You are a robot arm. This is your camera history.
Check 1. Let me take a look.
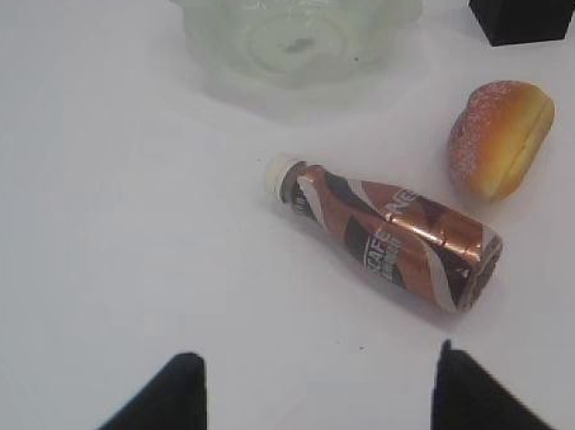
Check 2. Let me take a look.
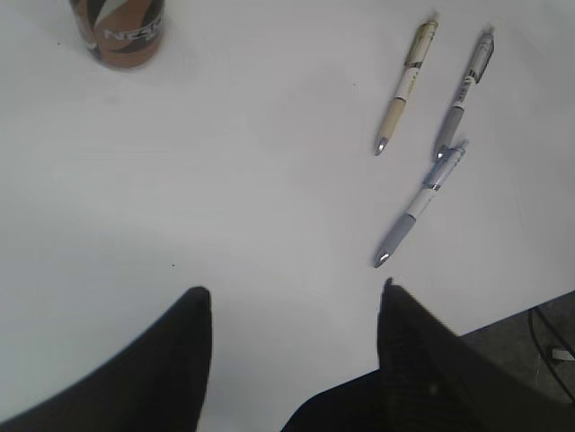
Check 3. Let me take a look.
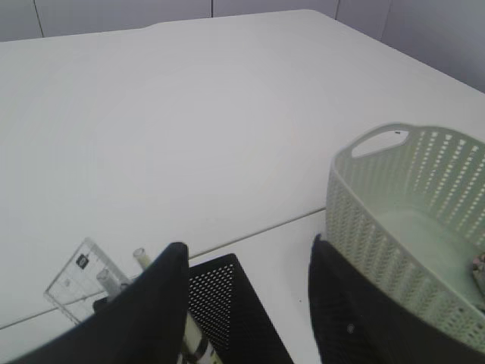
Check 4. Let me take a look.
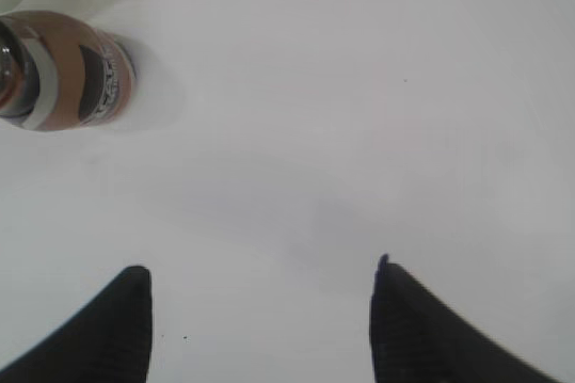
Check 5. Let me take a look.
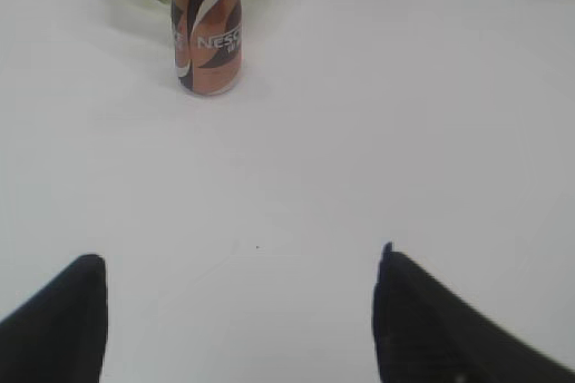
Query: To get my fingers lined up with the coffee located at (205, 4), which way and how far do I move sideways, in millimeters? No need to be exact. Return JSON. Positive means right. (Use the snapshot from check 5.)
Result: {"right_mm": -22}
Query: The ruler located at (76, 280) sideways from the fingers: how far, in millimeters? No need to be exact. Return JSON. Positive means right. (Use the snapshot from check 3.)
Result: {"right_mm": -69}
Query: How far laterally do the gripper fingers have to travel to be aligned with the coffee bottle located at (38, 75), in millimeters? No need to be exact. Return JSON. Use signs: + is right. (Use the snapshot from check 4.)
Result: {"right_mm": -88}
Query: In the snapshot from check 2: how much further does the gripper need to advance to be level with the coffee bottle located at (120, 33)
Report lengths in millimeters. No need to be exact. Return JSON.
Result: {"answer_mm": 190}
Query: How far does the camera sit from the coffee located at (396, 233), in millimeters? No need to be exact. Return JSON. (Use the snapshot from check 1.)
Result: {"answer_mm": 381}
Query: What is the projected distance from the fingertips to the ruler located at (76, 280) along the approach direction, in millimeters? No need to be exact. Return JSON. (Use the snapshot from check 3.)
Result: {"answer_mm": 24}
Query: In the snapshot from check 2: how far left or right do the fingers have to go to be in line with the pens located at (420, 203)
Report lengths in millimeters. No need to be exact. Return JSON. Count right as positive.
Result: {"right_mm": 117}
